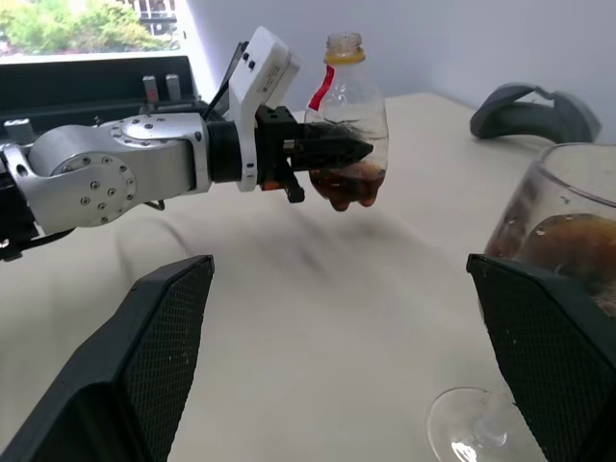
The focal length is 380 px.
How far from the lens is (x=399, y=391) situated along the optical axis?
0.818 ft

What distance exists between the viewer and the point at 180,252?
0.36m

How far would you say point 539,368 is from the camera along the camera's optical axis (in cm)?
7.3

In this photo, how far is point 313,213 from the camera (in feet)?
1.37

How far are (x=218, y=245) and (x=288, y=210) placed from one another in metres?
0.09

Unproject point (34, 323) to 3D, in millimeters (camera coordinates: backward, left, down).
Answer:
(-290, 211, 71)

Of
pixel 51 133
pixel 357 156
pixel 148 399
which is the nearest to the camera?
pixel 148 399

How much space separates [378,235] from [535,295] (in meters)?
0.32

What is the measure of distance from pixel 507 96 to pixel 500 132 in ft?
0.20

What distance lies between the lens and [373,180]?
13.49 inches

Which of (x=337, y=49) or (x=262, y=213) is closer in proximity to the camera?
(x=337, y=49)

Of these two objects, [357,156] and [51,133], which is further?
[357,156]

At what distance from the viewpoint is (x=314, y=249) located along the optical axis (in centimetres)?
37.3

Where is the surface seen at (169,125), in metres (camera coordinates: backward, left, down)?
(-0.284, 0.102, -0.081)

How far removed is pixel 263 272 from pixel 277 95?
154 millimetres

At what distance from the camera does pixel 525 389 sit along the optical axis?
78mm

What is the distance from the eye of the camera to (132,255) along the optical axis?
35.8cm

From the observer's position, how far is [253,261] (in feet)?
1.18

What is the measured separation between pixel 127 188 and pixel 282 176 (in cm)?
12.1

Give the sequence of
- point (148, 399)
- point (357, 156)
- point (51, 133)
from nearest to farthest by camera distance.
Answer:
point (148, 399) → point (51, 133) → point (357, 156)

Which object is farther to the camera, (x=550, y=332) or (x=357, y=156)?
(x=357, y=156)

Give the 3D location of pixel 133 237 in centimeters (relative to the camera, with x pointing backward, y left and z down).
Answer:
(-38.3, 17.5, 0.5)

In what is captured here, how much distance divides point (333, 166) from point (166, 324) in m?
0.27
